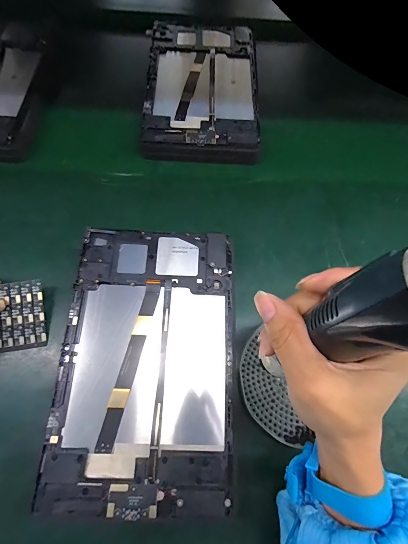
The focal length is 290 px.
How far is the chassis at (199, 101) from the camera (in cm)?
40.2
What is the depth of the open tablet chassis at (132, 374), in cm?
26.2
